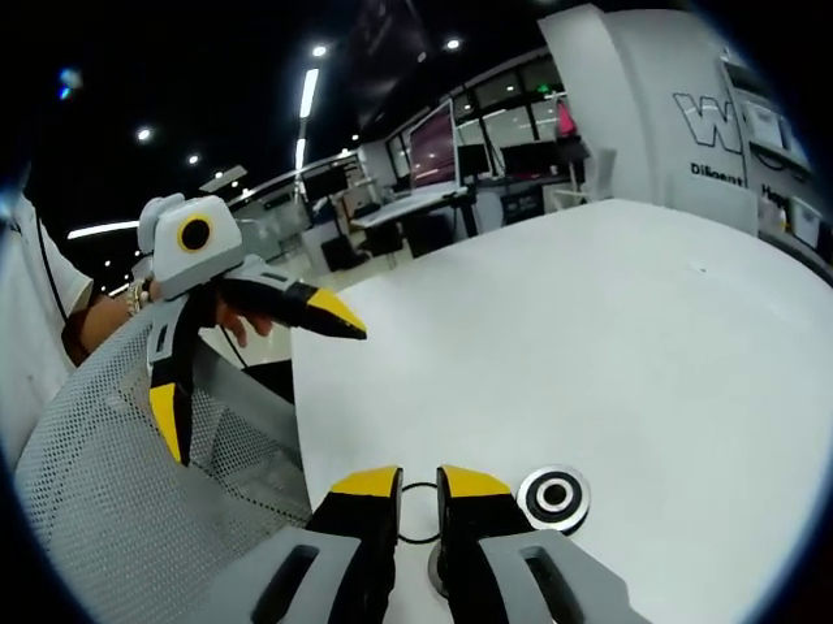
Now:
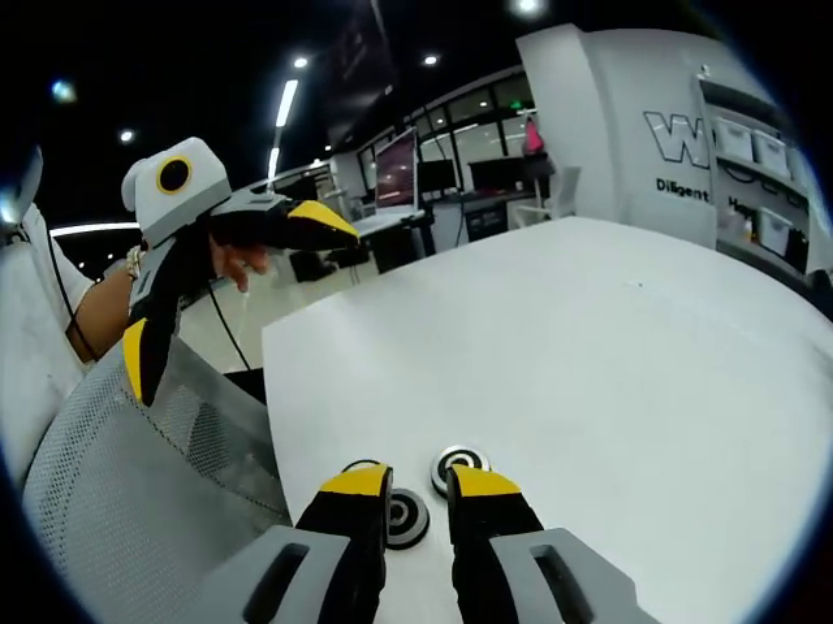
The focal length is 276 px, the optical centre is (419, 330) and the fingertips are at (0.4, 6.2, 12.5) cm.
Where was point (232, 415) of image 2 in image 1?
[253, 418]
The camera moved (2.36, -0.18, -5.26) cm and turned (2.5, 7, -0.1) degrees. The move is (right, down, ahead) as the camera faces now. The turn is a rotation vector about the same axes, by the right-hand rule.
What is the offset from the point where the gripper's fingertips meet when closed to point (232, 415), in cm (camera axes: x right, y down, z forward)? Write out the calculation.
Match in image 1: (253, 418)
Lens distortion: too large to triangulate
Depth ≈ 26.2 cm
Right of the camera ≈ -22.3 cm
Down from the camera ≈ 10.2 cm
Offset = (right, down, depth) − fingertips = (-22.3, 10.2, 26.2) − (0.4, 6.2, 12.5) = (-22.7, 4.0, 13.7) cm
Would closing now pinch that exact spot? no
